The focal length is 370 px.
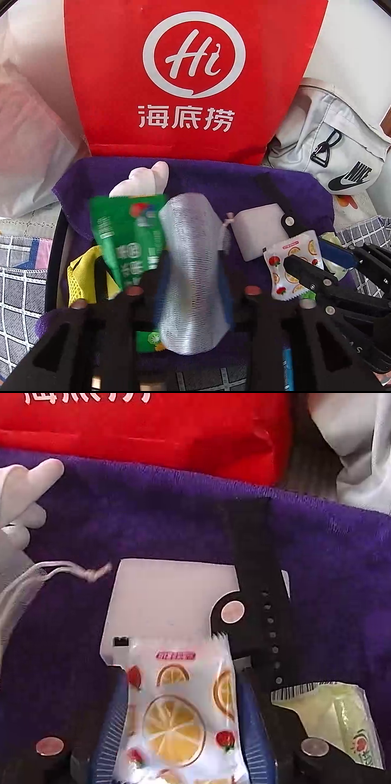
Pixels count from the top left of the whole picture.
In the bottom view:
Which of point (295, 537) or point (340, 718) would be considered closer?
point (340, 718)

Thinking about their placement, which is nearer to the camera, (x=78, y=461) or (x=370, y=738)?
(x=370, y=738)

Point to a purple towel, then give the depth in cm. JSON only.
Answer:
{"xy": [114, 517], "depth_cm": 22.3}

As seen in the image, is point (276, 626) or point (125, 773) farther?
point (276, 626)

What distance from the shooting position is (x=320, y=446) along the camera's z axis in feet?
0.822

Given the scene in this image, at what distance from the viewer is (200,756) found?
11.2 centimetres

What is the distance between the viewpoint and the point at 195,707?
11.6 centimetres

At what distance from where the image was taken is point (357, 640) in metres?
0.165

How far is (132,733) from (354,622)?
0.117 meters

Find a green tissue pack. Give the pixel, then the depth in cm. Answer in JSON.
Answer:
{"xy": [341, 721], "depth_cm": 10.5}

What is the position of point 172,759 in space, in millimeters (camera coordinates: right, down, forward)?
(-7, 57, 114)

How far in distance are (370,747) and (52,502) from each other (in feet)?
0.750

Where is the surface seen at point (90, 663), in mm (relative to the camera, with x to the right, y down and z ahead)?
(-52, 37, 175)

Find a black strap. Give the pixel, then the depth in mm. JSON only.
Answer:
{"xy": [252, 566], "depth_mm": 168}

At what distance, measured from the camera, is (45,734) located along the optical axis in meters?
0.154

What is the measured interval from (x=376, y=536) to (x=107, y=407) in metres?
0.165

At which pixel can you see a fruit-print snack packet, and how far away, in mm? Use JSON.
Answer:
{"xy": [174, 726], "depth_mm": 115}

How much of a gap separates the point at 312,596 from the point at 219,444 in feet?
0.311

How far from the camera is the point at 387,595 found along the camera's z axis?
0.163 metres

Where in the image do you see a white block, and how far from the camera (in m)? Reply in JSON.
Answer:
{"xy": [162, 596], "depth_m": 0.161}

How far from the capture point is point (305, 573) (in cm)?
18.3

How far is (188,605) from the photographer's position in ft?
0.517
